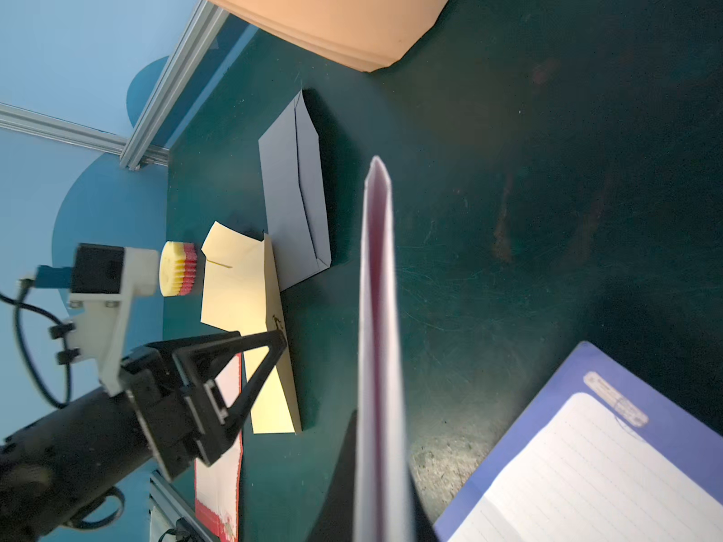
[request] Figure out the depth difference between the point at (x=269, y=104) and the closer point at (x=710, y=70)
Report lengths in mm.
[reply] 286
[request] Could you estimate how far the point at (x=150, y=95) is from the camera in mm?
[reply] 616
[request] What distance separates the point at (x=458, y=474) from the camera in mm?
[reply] 220
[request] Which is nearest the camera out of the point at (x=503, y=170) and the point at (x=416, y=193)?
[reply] point at (x=503, y=170)
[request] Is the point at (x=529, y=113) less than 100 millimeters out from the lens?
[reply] nope
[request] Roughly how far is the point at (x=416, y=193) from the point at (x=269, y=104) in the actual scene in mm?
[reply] 300
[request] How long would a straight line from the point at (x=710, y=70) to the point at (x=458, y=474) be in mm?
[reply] 254
